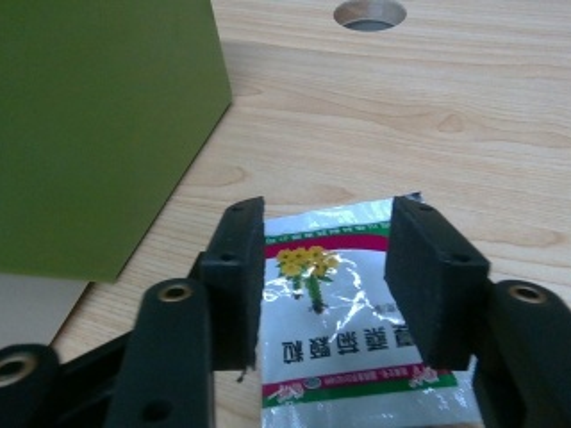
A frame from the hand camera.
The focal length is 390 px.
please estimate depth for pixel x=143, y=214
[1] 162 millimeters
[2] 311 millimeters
1
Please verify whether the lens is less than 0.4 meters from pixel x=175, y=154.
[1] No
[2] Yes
2
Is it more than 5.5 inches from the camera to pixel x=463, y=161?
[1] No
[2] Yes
2
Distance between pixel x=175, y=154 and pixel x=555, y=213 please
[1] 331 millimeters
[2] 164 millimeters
2
